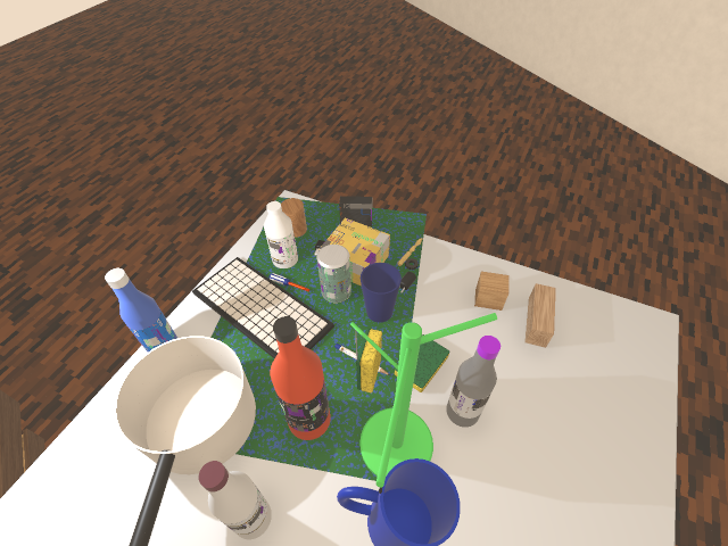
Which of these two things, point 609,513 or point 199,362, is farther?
point 199,362

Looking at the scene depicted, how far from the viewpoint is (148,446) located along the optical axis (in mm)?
752

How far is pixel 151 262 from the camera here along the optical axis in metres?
2.280

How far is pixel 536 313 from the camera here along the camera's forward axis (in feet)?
2.843

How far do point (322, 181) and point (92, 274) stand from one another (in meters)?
1.349

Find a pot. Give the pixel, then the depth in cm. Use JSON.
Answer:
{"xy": [183, 413], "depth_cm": 78.9}

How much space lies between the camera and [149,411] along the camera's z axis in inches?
31.04

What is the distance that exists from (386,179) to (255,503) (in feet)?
7.602

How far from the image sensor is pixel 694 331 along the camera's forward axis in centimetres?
198.0

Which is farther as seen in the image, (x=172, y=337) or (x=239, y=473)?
(x=172, y=337)

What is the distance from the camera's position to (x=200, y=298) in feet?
3.112

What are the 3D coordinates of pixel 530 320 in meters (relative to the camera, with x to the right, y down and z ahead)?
(0.334, 0.095, 0.877)

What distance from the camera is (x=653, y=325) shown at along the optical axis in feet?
2.973

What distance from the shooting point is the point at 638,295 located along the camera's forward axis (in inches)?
83.27

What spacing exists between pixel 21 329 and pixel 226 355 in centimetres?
182.5

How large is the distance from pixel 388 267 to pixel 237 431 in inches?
15.92

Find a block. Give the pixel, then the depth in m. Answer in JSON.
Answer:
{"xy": [491, 290], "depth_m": 0.891}

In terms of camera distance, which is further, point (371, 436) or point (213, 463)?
point (371, 436)

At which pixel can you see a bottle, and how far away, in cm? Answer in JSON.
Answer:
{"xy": [473, 383], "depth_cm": 66.2}

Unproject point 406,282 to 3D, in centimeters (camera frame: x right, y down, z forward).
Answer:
(9.3, 2.1, 95.7)
